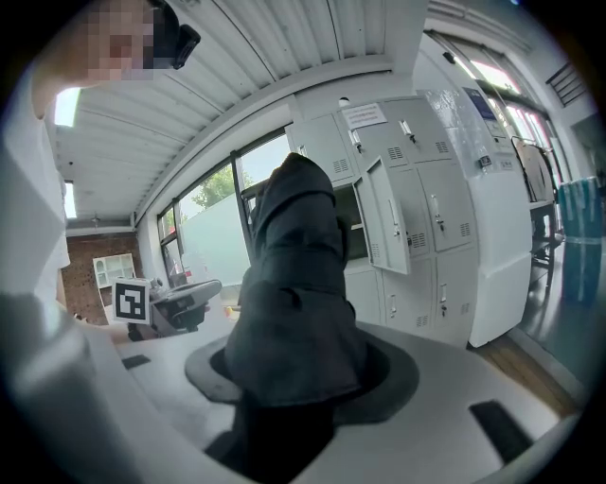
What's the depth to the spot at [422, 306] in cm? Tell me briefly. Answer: Roughly 59.5 cm.
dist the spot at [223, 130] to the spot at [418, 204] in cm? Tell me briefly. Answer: Roughly 207.3 cm.
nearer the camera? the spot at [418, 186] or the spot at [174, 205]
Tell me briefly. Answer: The spot at [418, 186], by the look of it.
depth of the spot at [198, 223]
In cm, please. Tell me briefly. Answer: 202.8 cm.
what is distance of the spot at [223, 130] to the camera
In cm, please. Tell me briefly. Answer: 133.0 cm, roughly.
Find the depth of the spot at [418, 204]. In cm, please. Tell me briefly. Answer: I'd say 57.3 cm.
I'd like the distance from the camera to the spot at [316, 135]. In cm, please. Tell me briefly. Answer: 68.3 cm, roughly.
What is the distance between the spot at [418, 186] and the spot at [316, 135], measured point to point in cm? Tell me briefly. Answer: The distance is about 60.0 cm.
